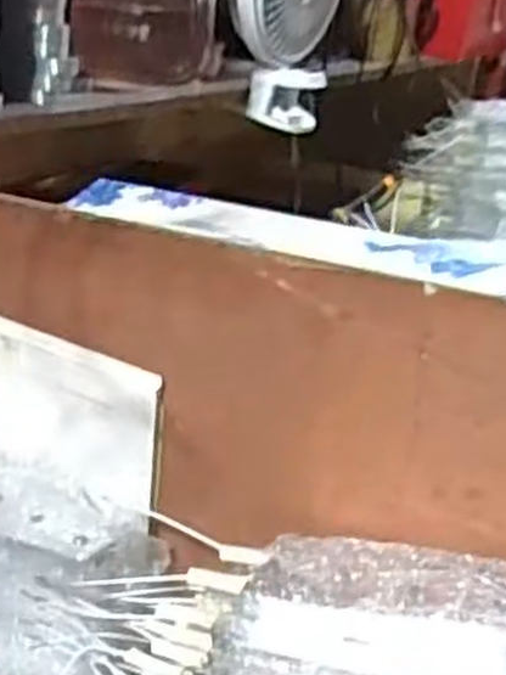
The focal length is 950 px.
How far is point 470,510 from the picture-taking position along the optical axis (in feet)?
1.45

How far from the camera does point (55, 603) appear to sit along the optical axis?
1.612 ft

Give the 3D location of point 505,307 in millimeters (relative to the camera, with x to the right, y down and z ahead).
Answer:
(104, -11, 407)

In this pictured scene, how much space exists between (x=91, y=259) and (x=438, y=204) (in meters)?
0.99

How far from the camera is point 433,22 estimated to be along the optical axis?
1339mm

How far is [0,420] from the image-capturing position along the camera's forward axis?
0.58 m

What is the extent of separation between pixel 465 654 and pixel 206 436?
7.06 inches

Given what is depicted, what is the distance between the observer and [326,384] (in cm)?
45.9

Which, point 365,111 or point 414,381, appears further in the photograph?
point 365,111

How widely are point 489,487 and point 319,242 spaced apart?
14.6 centimetres

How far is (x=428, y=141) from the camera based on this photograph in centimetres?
143.3

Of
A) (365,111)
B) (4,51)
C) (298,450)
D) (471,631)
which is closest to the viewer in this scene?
(471,631)

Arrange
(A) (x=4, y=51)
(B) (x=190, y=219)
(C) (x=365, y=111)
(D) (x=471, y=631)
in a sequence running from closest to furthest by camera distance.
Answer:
1. (D) (x=471, y=631)
2. (B) (x=190, y=219)
3. (A) (x=4, y=51)
4. (C) (x=365, y=111)

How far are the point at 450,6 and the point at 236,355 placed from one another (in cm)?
99.9

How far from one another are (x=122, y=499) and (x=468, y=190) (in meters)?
0.97

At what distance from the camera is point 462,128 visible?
1379 millimetres

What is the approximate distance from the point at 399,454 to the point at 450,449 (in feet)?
0.08

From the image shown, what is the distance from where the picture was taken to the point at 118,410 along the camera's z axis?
1.733ft

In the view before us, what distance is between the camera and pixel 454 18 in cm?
134.8

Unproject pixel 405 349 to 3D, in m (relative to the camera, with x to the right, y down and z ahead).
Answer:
(0.067, 0.006, 0.432)

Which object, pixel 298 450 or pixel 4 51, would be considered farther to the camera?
pixel 4 51

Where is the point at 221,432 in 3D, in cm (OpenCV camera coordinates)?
(-1.7, 5.1, 50.2)

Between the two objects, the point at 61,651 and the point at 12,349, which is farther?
the point at 12,349
